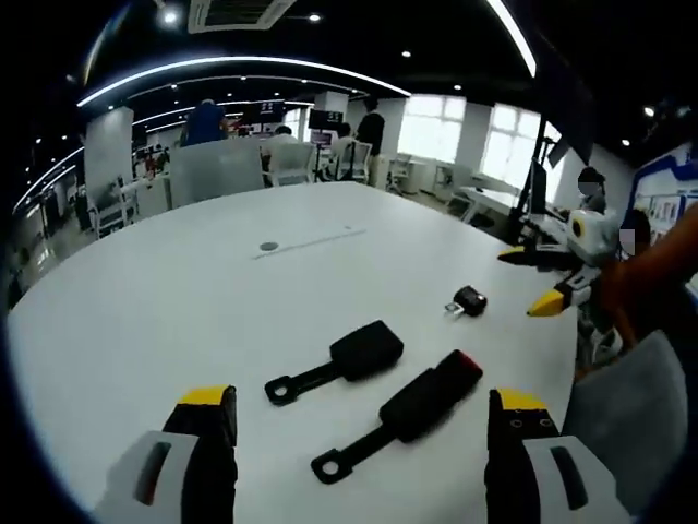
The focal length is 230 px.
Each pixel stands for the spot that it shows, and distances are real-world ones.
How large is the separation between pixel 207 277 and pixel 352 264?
0.275m

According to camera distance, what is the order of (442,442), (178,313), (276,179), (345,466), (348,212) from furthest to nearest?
(276,179) → (348,212) → (178,313) → (442,442) → (345,466)

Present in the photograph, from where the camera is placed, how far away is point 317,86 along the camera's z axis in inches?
165.92

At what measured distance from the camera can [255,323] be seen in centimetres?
28.3

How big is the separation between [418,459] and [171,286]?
1.472ft

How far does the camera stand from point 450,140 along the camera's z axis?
12.181ft

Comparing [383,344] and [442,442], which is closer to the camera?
[442,442]

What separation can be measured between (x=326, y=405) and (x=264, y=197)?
825 mm

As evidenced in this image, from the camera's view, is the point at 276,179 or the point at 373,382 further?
the point at 276,179

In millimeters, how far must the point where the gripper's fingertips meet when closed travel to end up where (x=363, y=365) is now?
122

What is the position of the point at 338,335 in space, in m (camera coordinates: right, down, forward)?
(-0.028, 0.070, 0.287)

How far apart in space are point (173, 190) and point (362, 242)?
2.941 ft

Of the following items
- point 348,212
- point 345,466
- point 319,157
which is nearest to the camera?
point 345,466

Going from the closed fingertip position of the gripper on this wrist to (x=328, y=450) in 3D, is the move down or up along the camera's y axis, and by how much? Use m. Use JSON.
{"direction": "down", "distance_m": 0.095}

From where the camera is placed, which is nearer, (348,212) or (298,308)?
(298,308)

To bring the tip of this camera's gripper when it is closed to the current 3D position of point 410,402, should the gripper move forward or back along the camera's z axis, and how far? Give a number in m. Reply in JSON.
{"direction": "forward", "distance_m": 0.075}

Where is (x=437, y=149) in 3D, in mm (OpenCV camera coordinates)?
(1584, -2689, 3986)

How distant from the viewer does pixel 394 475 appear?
149 mm

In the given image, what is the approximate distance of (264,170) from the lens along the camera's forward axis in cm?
229.8

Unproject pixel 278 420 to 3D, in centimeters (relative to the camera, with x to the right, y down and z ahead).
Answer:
(-7.9, 13.5, 18.3)

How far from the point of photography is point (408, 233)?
0.611 metres

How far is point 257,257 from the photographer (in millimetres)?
423

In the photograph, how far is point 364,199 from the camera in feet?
2.866

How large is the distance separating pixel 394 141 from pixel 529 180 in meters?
4.921

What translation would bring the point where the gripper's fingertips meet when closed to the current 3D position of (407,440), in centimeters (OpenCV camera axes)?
(4.0, 9.0, 5.8)

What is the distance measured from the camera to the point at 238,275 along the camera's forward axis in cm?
36.6

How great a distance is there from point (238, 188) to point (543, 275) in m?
1.242
